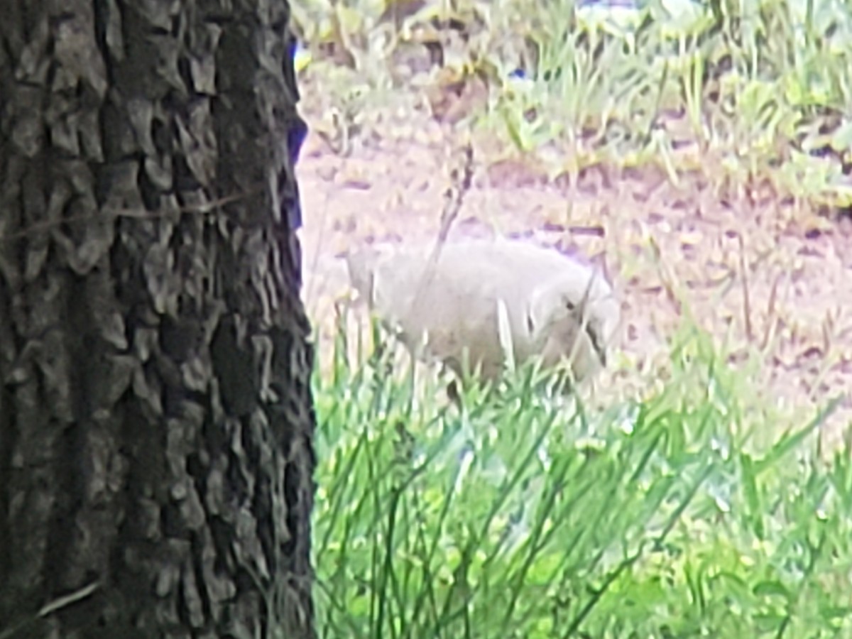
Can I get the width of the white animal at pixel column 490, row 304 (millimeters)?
202 mm
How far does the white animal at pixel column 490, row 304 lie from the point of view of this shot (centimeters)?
377.7 cm
